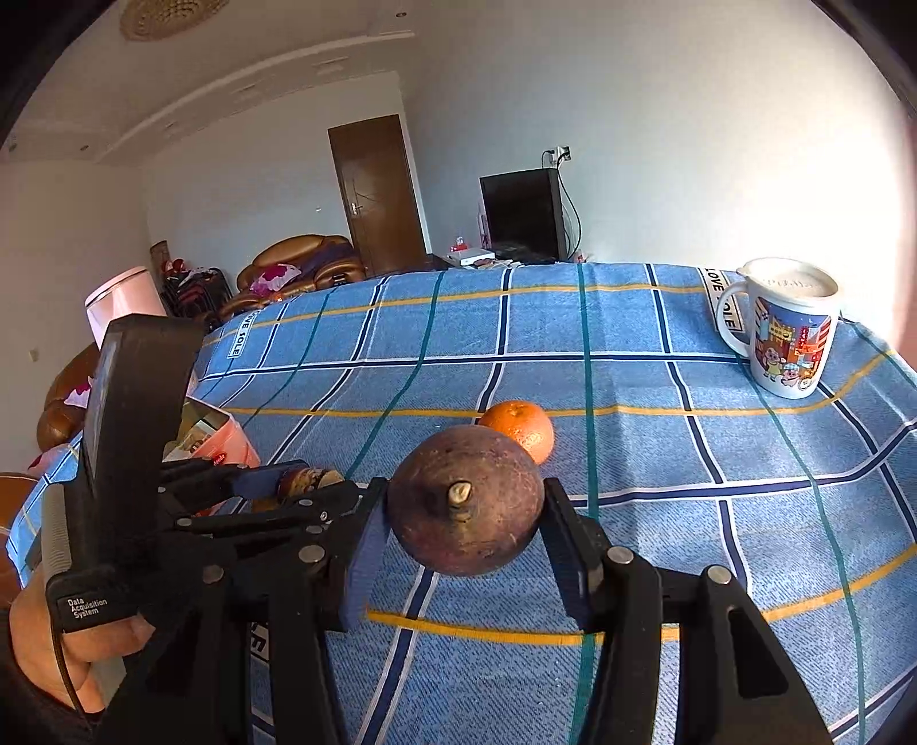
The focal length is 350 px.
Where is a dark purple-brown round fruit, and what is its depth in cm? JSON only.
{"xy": [464, 508], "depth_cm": 8.9}
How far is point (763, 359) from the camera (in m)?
0.211
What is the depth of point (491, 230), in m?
2.000
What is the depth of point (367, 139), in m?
3.337
